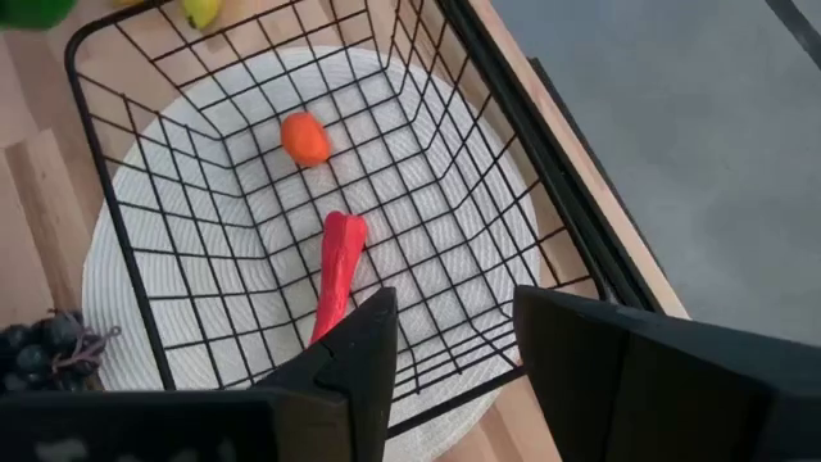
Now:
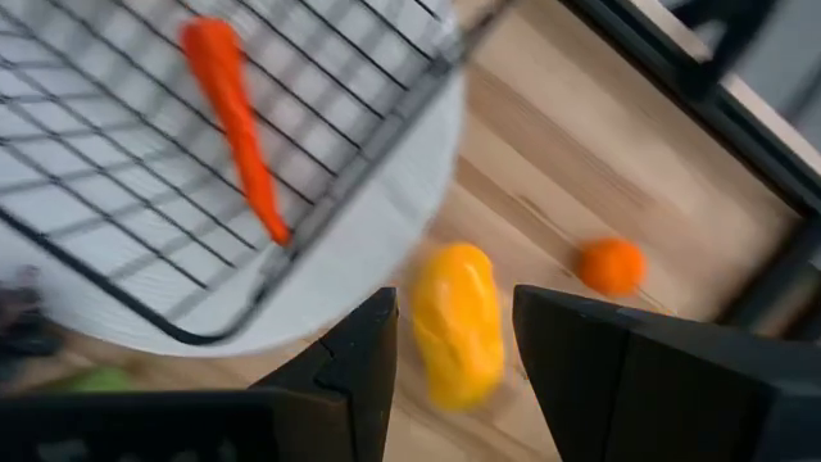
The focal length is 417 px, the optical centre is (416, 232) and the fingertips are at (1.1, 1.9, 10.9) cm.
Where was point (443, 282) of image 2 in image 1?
out of view
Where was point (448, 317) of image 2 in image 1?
out of view
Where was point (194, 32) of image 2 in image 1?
[340, 222]
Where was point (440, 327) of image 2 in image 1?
out of view
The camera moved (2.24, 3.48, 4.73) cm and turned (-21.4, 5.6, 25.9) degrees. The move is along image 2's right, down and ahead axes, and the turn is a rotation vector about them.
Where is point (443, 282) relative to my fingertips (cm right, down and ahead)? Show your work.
Match in image 1: out of view, so can't triangulate
Depth ~ 26.8 cm
Right of the camera = (x - centre x) * depth / focal length = (443 - 416) * 26.8 / 417 = 1.7 cm
Down from the camera = (y - centre y) * depth / focal length = (282 - 232) * 26.8 / 417 = 3.2 cm
Offset = (right, down, depth) - fingertips = (1.7, 3.2, 26.8) - (1.1, 1.9, 10.9) = (0.6, 1.3, 15.9) cm
Would the fingertips close on that exact spot? no
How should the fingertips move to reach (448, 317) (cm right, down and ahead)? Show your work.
Match in image 1: out of view, so can't triangulate
Depth ~ 26.6 cm
Right of the camera = (x - centre x) * depth / focal length = (448 - 416) * 26.6 / 417 = 2.0 cm
Down from the camera = (y - centre y) * depth / focal length = (317 - 232) * 26.6 / 417 = 5.4 cm
Offset = (right, down, depth) - fingertips = (2.0, 5.4, 26.6) - (1.1, 1.9, 10.9) = (0.9, 3.5, 15.7) cm
Would the fingertips close on that exact spot? no
